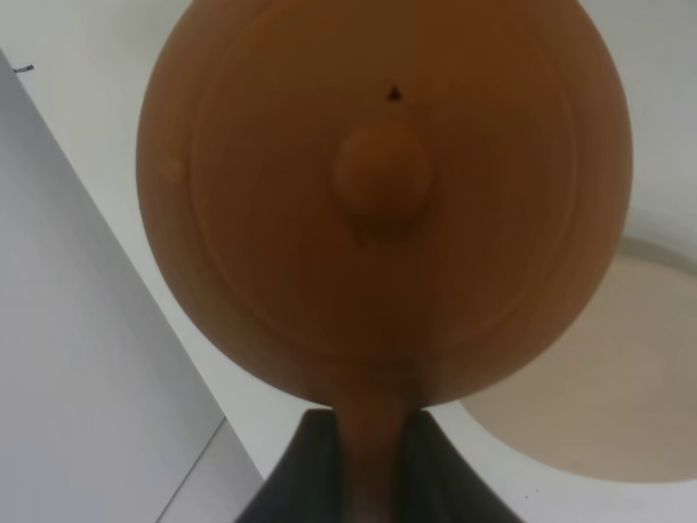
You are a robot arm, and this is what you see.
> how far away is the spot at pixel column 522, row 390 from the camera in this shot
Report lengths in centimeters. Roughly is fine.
roughly 25 centimeters
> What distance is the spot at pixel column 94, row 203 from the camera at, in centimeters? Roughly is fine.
roughly 27 centimeters
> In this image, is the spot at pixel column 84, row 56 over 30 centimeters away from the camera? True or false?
false
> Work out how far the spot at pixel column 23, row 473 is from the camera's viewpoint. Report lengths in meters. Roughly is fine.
roughly 0.26 meters
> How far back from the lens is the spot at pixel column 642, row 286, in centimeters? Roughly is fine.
roughly 21 centimeters
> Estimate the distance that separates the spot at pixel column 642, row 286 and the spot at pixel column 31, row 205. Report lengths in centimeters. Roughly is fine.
roughly 22 centimeters
